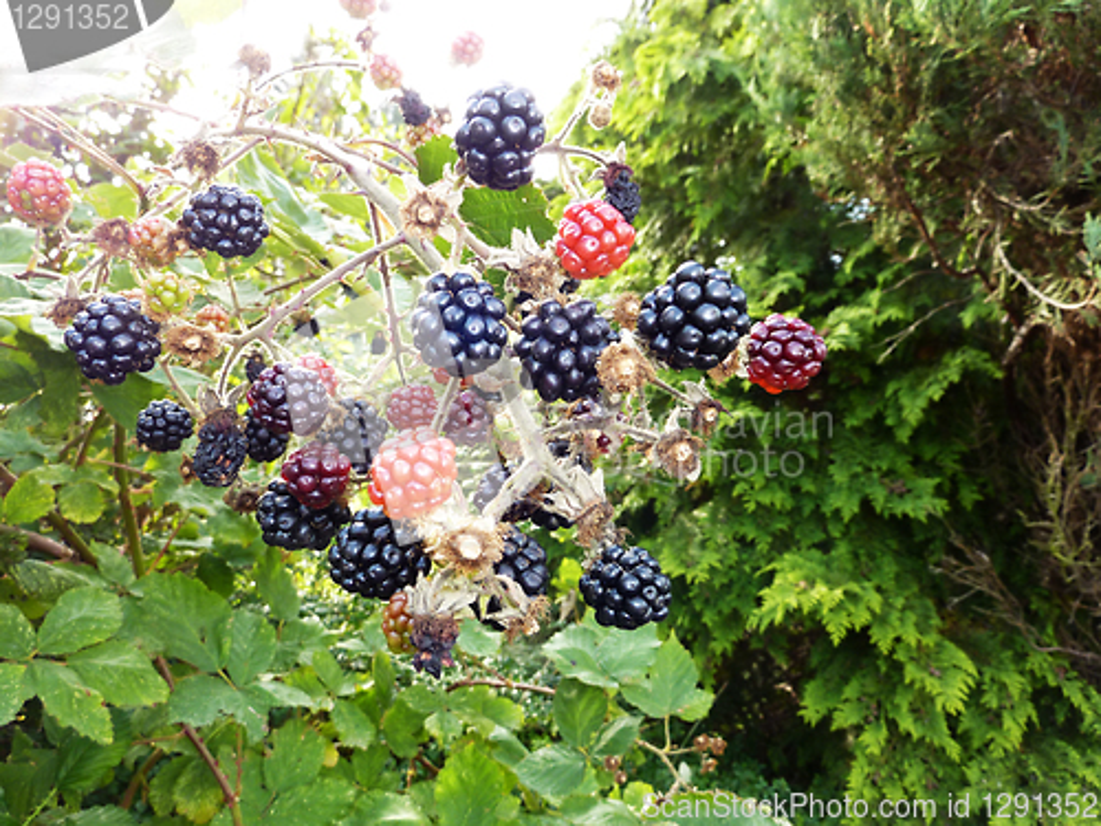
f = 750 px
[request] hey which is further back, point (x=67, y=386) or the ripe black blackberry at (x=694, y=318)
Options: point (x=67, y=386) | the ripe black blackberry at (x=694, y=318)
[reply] point (x=67, y=386)
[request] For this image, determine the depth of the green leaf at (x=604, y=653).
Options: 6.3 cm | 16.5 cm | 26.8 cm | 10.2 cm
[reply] 26.8 cm
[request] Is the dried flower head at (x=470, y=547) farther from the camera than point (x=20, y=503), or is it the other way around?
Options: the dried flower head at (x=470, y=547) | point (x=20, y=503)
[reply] point (x=20, y=503)
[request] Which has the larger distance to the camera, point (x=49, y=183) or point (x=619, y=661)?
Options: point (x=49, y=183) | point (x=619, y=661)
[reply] point (x=619, y=661)
